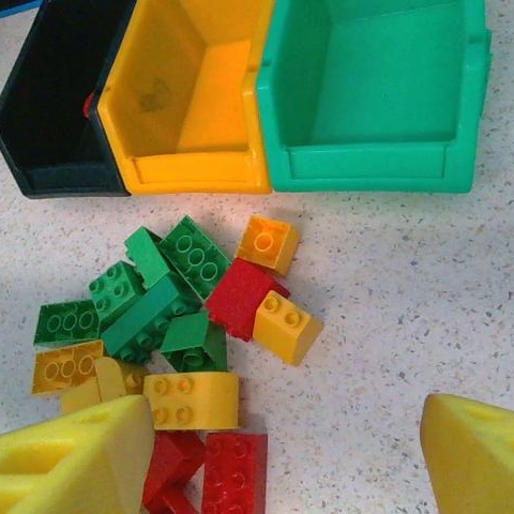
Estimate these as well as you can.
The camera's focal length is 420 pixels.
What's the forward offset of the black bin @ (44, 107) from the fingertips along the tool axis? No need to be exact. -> Roughly 0.33 meters
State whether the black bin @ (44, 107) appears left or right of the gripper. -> Left
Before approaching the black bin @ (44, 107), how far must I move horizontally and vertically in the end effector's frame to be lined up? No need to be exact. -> Left 0.21 meters, up 0.03 meters
